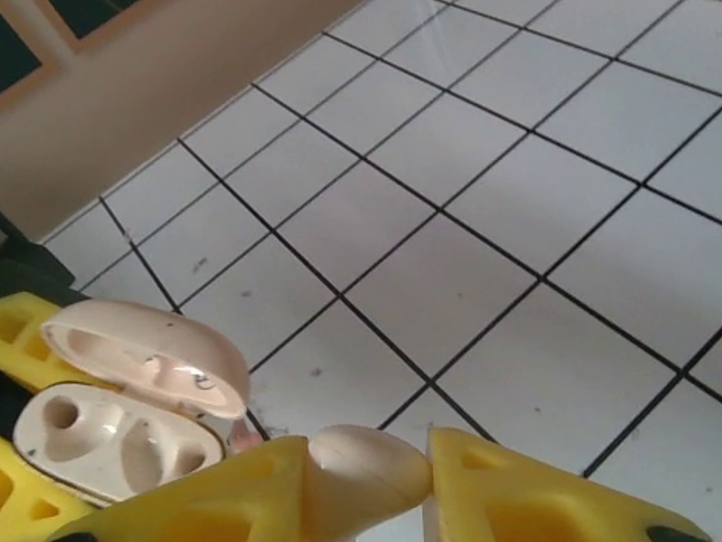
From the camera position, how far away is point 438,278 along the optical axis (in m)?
0.428

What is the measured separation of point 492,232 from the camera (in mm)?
436

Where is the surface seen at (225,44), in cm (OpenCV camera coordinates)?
(-15.7, -26.3, 69.6)

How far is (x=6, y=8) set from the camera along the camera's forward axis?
1.821ft

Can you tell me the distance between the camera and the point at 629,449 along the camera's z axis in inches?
12.83

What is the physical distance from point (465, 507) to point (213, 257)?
46.9 cm

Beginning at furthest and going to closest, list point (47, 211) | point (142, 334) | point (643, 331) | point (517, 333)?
point (47, 211) > point (517, 333) > point (643, 331) > point (142, 334)

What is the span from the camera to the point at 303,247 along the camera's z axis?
488 mm

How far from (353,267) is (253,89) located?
29.3cm

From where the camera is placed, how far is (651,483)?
31.3 centimetres

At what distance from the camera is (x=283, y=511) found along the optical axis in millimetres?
69

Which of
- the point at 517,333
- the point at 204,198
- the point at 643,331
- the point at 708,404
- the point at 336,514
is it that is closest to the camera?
the point at 336,514

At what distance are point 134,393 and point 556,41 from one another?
509mm

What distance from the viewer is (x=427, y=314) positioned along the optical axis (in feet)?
1.360

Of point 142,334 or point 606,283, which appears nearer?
point 142,334

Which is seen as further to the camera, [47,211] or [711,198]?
[47,211]

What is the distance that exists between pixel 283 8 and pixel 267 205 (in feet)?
1.037

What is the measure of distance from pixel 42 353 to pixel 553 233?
34.1 centimetres

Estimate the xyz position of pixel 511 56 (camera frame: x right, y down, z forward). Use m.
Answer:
(0.136, -0.193, 0.544)

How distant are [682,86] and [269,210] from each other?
34.1cm

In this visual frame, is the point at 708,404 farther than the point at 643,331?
No

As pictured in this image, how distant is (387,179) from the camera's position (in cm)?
50.3

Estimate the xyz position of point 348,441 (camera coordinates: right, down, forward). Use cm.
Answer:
(-0.2, 2.3, 8.4)
